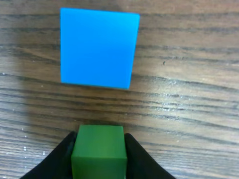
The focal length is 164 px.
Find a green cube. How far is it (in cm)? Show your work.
Location: (99, 144)
Opposite edges: (72, 151), (126, 151)
Size in the image = 126 - 72 = 54 px
Physical size: about 2.5 cm
Depth = focal length * physical size / size in the image = 164 * 2.5 / 54 = 7.6 cm
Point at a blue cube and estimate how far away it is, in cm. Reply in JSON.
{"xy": [99, 47], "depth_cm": 5.5}
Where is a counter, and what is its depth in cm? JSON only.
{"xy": [199, 99], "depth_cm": 8.9}
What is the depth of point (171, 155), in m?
0.103
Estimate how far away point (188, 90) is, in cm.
8.8
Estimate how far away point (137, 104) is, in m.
0.092
